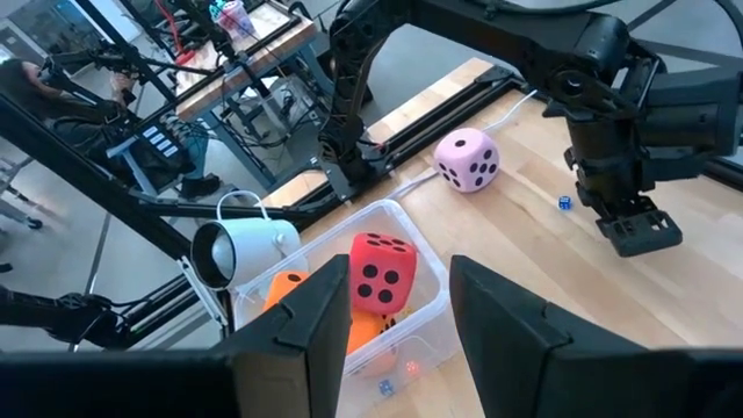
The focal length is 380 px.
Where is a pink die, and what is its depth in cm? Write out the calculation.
Pixel: (466, 155)
Opposite edges: (447, 136), (488, 181)
Span in pixels = √((488 − 447)² + (181 − 136)²) = 61 px
True span ≈ 10.3 cm
Depth = focal length × true span ÷ span in pixels = 380 × 10.3 ÷ 61 = 64.2 cm
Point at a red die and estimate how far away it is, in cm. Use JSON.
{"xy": [383, 257], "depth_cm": 44.3}
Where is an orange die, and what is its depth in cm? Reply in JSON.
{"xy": [280, 283], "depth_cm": 46.6}
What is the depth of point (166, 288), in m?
0.828
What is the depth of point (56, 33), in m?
3.399
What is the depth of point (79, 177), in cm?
57.3
